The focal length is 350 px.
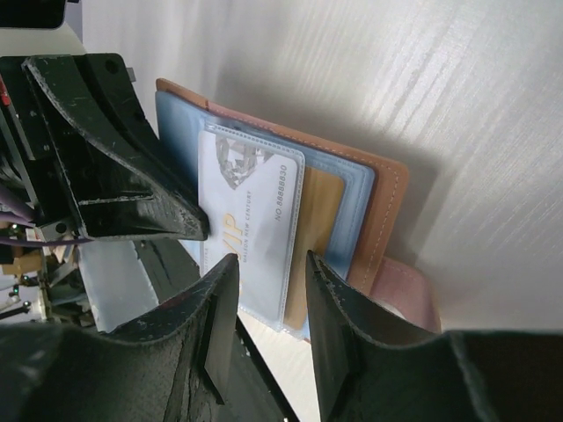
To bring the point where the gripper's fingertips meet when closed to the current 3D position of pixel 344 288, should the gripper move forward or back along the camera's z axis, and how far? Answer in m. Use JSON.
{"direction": "back", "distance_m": 0.047}

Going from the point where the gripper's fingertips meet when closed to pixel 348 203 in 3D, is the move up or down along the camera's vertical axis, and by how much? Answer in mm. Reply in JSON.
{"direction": "up", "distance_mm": 24}

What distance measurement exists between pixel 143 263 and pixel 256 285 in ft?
0.990

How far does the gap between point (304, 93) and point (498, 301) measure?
0.415ft

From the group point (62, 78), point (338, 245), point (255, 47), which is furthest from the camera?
point (255, 47)

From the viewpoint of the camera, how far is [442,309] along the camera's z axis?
133 millimetres

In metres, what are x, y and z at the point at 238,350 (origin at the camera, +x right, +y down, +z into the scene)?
(-0.034, 0.108, 0.272)

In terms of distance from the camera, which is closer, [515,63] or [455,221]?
[515,63]

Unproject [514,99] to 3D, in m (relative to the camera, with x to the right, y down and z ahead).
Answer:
(0.073, -0.036, 0.106)

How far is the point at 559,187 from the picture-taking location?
0.100 m

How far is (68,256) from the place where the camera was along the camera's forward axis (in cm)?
87.1

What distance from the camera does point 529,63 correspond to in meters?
0.102

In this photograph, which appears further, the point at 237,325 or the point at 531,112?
the point at 237,325

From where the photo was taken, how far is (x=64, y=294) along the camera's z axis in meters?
2.856

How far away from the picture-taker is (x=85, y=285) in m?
0.875

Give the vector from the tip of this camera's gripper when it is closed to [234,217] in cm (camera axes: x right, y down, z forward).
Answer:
(-1.9, -1.8, 1.5)

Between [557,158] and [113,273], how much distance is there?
616 mm

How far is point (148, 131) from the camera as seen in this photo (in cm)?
19.6

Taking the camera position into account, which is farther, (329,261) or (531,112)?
(329,261)

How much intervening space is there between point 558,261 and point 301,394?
0.547 feet

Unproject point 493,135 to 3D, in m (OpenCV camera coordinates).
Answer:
(0.070, -0.026, 0.112)

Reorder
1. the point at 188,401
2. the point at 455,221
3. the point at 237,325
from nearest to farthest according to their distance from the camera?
1. the point at 188,401
2. the point at 455,221
3. the point at 237,325

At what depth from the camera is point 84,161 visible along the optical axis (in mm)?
193

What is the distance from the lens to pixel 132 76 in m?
0.220

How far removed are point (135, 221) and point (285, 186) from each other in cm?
10.1

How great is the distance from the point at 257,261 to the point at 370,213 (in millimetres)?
59

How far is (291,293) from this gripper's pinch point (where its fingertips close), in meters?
0.024
